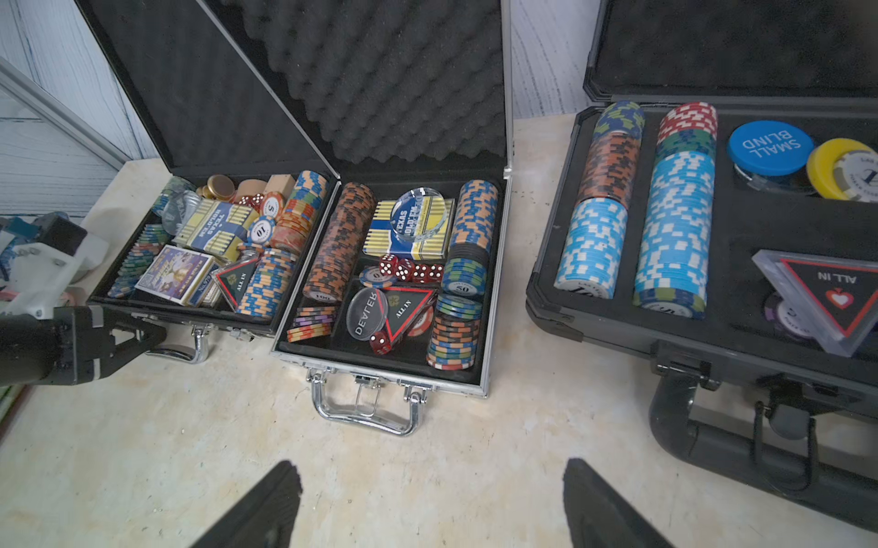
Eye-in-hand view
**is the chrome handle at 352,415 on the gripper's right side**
no

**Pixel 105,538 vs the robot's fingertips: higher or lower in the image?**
lower

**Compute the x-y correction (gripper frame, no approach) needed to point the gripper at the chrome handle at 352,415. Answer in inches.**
left: 2.8 and down: 4.9

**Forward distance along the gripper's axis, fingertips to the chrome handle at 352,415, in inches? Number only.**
5.0

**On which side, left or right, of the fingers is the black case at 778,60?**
right

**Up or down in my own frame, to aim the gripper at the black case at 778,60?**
up

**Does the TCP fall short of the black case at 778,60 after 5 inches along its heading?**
yes

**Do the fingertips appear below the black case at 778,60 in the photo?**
yes

